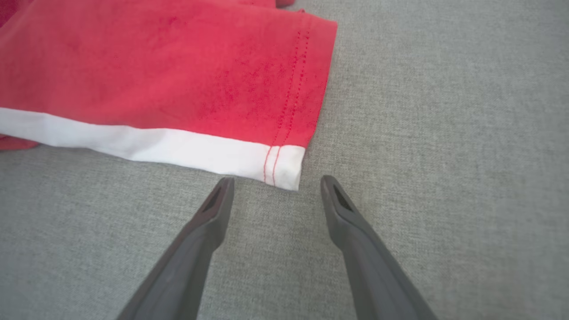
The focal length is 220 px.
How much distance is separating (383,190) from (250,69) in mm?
93

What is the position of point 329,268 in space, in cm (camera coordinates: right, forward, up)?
(2.0, 10.0, -4.2)

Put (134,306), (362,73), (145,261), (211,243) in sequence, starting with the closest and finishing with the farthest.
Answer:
(134,306) → (211,243) → (145,261) → (362,73)

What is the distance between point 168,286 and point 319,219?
2.70 inches

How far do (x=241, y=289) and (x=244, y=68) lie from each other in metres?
0.11

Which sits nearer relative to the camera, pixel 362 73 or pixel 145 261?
pixel 145 261

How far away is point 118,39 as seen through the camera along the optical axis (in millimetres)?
117

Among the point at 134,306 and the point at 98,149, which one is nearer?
the point at 134,306

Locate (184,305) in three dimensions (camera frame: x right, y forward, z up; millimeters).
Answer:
(-28, 61, -37)

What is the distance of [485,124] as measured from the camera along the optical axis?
0.371 feet

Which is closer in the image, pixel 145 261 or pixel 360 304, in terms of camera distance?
pixel 360 304

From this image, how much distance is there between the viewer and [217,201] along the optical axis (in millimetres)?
93

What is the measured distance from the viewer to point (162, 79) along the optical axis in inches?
4.64

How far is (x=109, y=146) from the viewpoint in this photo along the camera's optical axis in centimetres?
12.6

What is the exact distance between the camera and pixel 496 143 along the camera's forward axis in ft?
0.36

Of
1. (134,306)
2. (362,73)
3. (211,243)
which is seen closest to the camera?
(134,306)

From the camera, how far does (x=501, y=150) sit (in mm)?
108

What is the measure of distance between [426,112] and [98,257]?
0.644ft

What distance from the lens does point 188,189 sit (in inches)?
4.68

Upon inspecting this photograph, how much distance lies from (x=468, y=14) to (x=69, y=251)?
11.73 inches

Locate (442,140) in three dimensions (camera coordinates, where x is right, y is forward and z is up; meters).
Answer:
(0.083, 0.112, 0.019)

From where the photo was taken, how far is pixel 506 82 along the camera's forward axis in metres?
0.12

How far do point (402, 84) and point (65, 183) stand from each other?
215mm
